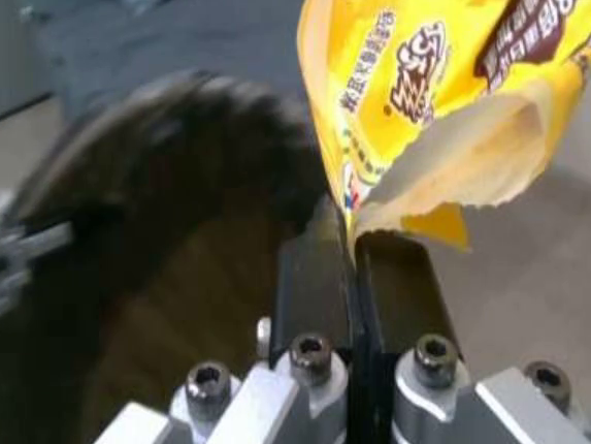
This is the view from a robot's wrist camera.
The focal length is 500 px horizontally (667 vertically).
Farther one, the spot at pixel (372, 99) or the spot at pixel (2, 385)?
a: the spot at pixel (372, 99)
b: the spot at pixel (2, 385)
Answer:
b
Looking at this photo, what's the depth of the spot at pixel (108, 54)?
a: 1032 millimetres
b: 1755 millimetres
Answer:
a
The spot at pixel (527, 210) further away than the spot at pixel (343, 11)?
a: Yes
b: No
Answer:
a
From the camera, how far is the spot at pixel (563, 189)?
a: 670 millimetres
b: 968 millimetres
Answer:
b
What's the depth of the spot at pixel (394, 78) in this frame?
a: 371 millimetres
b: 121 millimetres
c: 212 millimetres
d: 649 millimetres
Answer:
b
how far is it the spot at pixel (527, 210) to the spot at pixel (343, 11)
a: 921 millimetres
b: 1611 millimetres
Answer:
a
